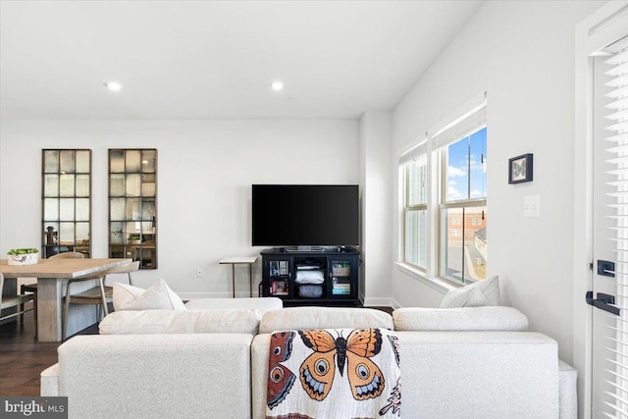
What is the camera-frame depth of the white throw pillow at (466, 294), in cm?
187.9
